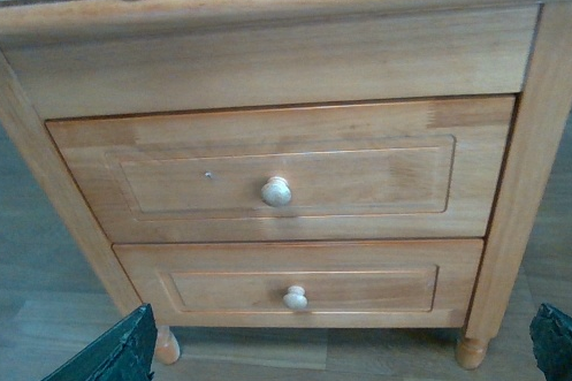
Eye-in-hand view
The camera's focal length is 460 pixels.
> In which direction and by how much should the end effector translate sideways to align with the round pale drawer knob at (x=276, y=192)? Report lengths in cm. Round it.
Roughly 3 cm to the left.
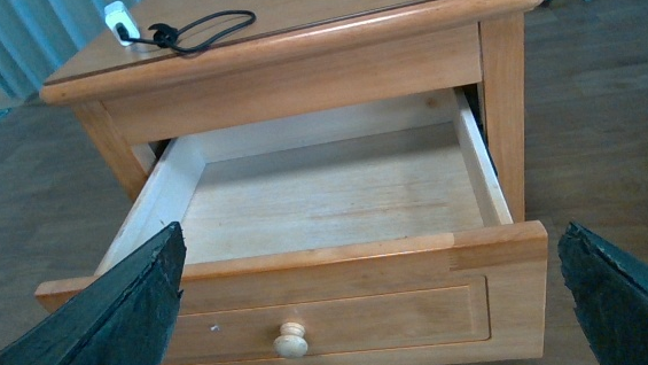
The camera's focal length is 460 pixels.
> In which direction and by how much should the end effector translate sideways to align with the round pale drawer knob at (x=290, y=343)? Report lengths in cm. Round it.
Roughly 3 cm to the left.
